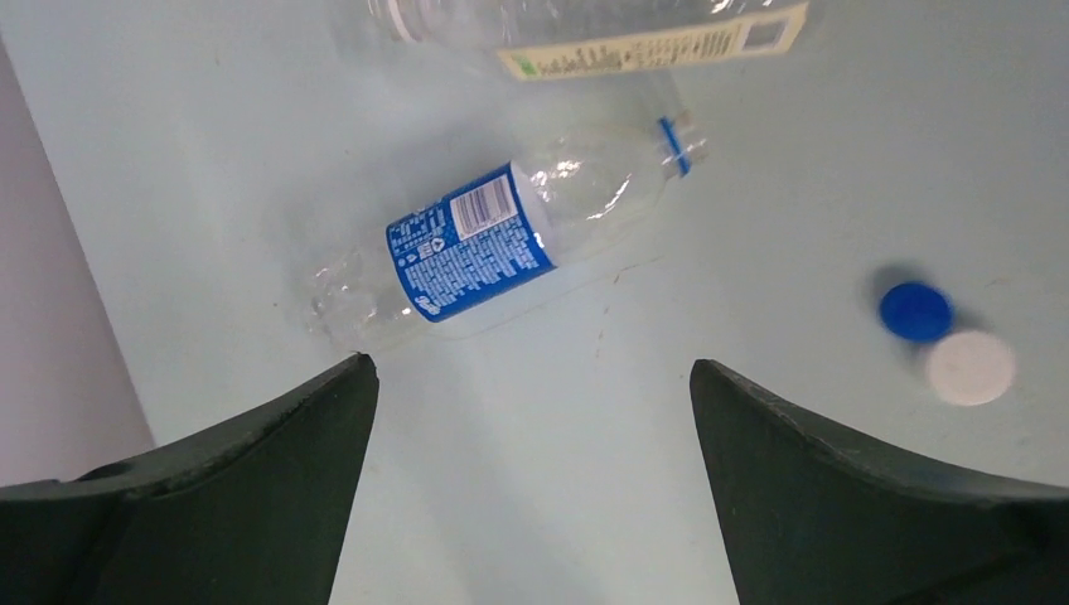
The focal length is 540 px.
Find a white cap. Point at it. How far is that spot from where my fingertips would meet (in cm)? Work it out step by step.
Where the fingertips would meet: pixel (529, 368), depth ≈ 14.9 cm
White cap: pixel (970, 364), depth ≈ 26.9 cm
Forward = object depth − fingertip depth = 26.9 − 14.9 = 12.0 cm
Right of the fingertips ≈ 21.9 cm
Down from the fingertips ≈ 1.3 cm
Distance = √(forward² + right² + down²) = √(12.0² + 21.9² + 1.3²) = 25.0 cm
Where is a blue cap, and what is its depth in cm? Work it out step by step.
Location: (914, 305)
Opposite edges: (884, 296), (950, 329)
Apparent span = √((950 − 884)² + (329 − 296)²) = 74 px
Physical span ≈ 3.5 cm
Depth = focal length × physical span / apparent span = 540 × 3.5 / 74 = 25.5 cm
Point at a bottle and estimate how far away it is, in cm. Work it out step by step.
Location: (559, 204)
Opposite edges: (483, 176), (530, 279)
Apparent span = √((530 − 483)² + (279 − 176)²) = 113 px
Physical span ≈ 5.8 cm
Depth = focal length × physical span / apparent span = 540 × 5.8 / 113 = 27.7 cm
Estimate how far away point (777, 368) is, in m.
0.299
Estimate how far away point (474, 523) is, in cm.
35.3
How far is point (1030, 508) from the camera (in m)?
0.045
